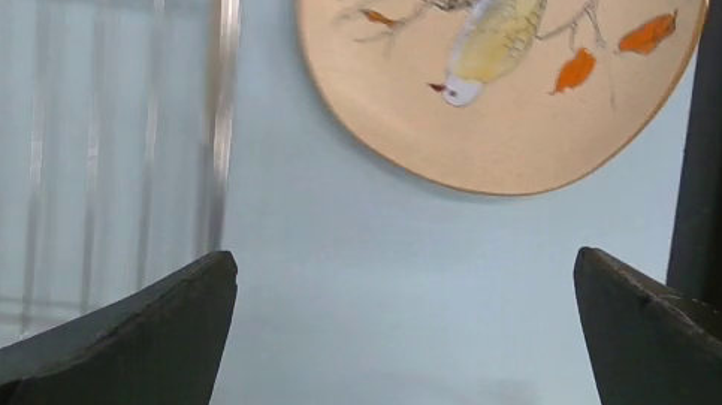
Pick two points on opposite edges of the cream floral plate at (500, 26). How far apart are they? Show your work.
Real size ~ 20.4 cm
Edge pixels: (298, 13), (704, 13)
Apparent size = 704 - 298 = 406 px
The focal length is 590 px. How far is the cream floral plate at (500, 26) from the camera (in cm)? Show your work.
Distance from the camera = focal length * real size / apparent size = 590 * 20.4 / 406 = 29.6 cm
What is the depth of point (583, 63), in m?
0.303
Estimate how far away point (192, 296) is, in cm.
12.1
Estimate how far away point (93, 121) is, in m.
0.327
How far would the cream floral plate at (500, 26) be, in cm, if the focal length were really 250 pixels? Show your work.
Distance from the camera = focal length * real size / apparent size = 250 * 20.4 / 406 = 12.6 cm
